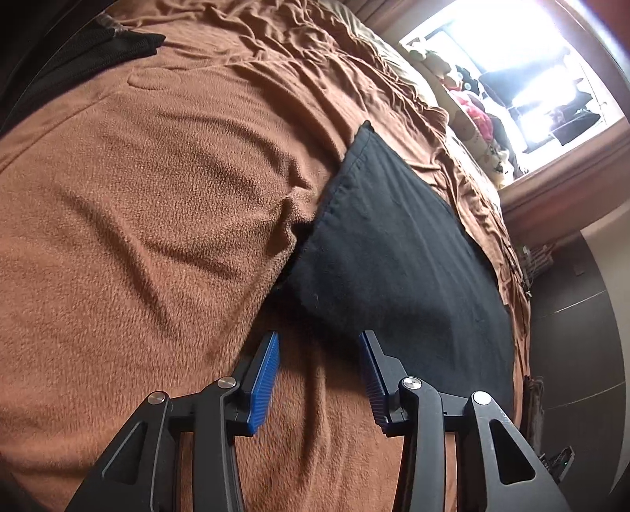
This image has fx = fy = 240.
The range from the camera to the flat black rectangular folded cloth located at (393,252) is 21 cm.
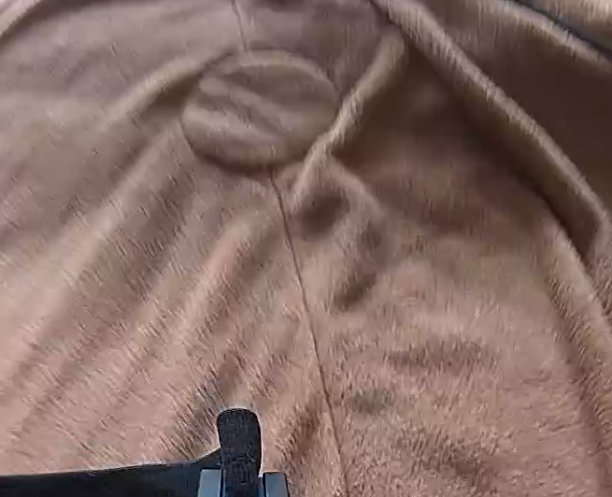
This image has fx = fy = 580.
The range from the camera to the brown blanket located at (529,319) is 18 cm.
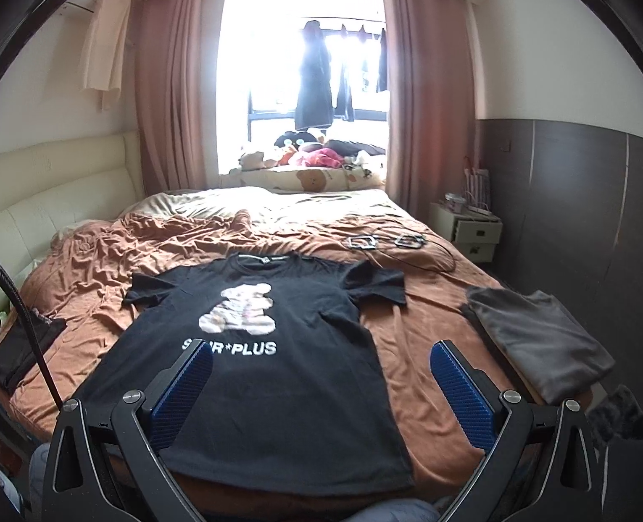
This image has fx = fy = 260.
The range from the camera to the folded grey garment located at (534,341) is 33 cm.
